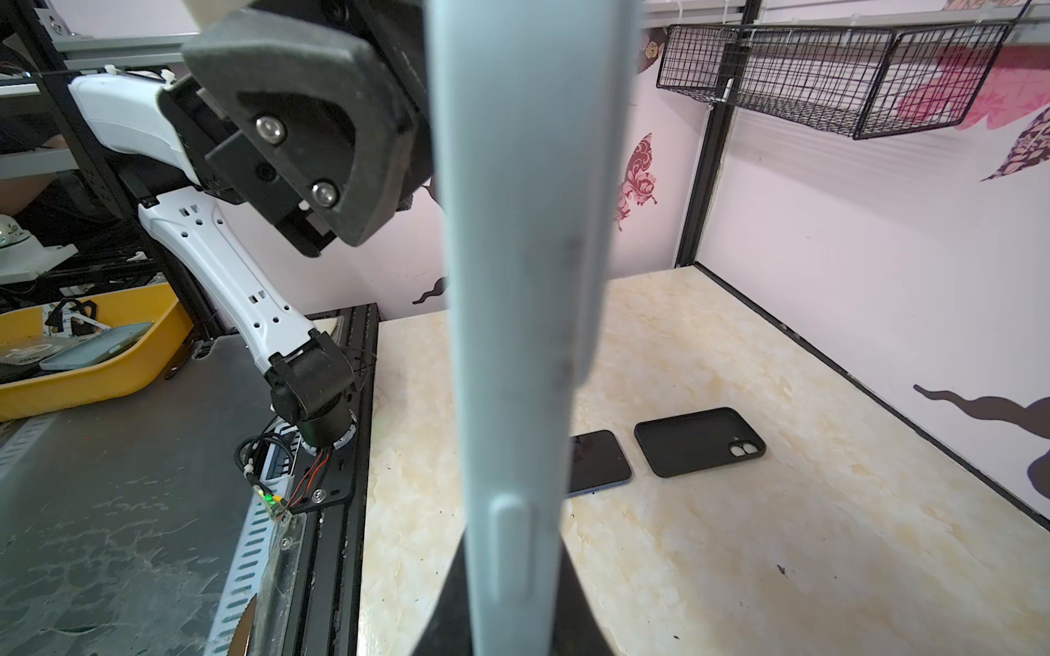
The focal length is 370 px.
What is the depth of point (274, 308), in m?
0.41
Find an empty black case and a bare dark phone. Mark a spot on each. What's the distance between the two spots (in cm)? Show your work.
Empty black case: pixel (698, 441), depth ≈ 47.7 cm
Bare dark phone: pixel (600, 463), depth ≈ 45.4 cm
Gap in the image plane ≈ 13.5 cm
Depth gap = 47.7 − 45.4 = 2.3 cm
Straight-line distance = √(gap in the image plane² + depth gap²) = √(13.5² + 2.3²) = 13.7 cm
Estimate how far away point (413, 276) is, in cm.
77.1
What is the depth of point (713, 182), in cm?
79.7
